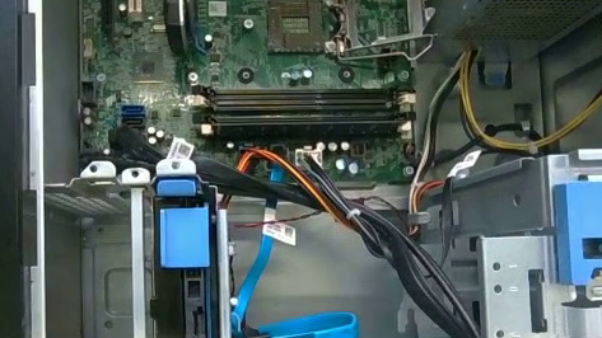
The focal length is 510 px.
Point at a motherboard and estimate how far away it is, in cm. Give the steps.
Position in the image: (227, 33)
Endpoints: (82, 55), (410, 55)
Size in pixels = 410 - 82 = 328 px
Actual size ≈ 23.6 cm
Depth = focal length × actual size / size in pixels = 510 × 23.6 / 328 = 36.7 cm
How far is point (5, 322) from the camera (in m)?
0.201
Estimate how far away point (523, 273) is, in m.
0.224
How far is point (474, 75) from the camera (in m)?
0.389
